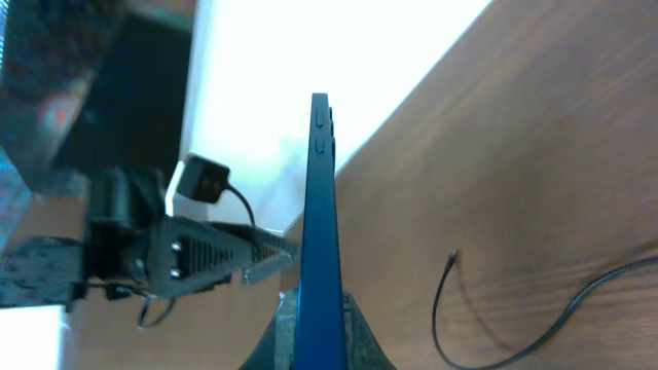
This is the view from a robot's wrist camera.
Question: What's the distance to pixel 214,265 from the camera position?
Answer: It's roughly 265 millimeters from the lens.

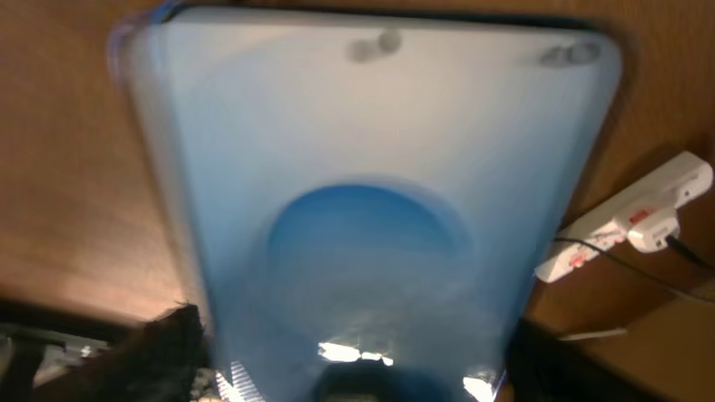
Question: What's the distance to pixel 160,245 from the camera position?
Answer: It's roughly 319 millimeters from the lens.

